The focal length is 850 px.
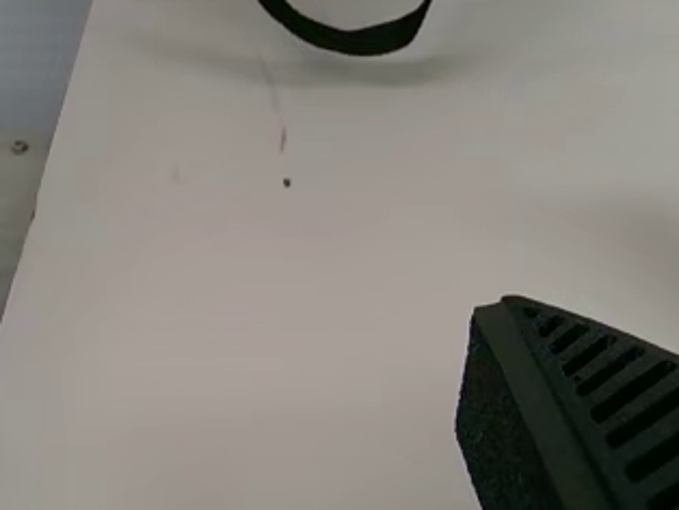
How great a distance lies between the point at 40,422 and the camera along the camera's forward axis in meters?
0.331

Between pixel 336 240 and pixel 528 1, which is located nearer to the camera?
pixel 336 240

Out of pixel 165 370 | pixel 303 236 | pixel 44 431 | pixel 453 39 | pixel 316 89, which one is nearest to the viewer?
pixel 44 431

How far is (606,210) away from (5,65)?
0.634 metres

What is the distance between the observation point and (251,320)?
0.376 meters

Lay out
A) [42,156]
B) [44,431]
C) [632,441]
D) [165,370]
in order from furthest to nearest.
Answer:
[42,156], [165,370], [44,431], [632,441]

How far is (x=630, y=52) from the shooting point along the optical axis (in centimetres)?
54.2

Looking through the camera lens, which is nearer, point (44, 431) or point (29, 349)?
point (44, 431)

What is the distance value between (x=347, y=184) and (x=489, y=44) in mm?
164

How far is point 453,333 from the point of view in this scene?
0.379 metres

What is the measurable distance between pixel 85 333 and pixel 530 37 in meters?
0.341

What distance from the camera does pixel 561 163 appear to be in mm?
464

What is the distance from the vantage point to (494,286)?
0.401m

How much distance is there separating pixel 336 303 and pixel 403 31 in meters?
0.153

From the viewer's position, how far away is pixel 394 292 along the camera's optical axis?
0.394m

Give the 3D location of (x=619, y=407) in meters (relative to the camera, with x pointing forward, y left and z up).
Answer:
(0.099, -0.031, -0.017)

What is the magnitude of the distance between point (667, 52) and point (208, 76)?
284 mm

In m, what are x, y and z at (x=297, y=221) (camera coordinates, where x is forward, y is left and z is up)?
(0.421, 0.022, 0.017)

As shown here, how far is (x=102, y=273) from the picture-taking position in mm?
388

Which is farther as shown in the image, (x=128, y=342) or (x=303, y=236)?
(x=303, y=236)

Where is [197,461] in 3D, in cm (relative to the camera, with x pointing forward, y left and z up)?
(32.6, 5.5, -8.1)

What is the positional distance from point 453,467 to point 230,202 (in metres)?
0.174

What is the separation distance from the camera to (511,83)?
1.677 ft
